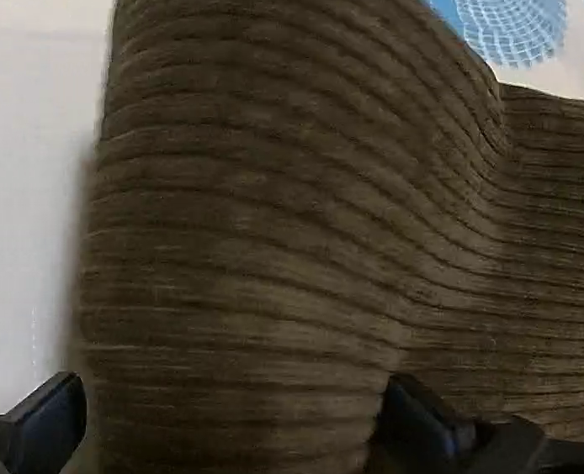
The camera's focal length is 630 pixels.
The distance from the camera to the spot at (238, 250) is 10.3 centimeters.
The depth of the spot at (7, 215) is 19.2 centimeters.
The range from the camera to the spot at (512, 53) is 35.9 centimeters.
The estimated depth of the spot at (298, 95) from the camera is 10.6 centimeters.
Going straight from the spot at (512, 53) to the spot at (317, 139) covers 30.0 centimeters.
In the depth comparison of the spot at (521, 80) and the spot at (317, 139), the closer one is the spot at (317, 139).
